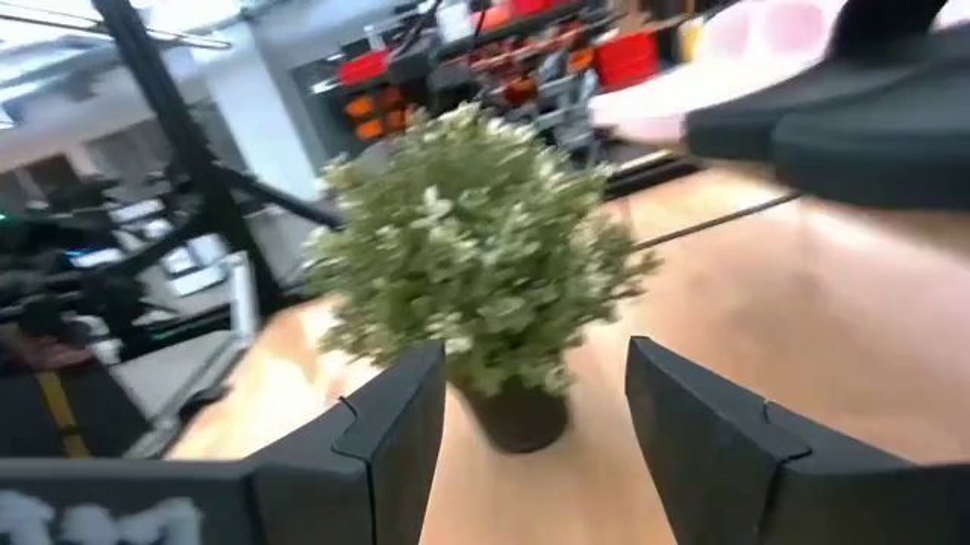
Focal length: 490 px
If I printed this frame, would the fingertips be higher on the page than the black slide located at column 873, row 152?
no
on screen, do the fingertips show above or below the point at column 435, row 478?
above
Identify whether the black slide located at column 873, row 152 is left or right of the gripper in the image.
right
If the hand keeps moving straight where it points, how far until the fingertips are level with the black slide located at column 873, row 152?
8.5 cm
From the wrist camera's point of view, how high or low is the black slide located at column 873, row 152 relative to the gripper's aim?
3.6 cm up
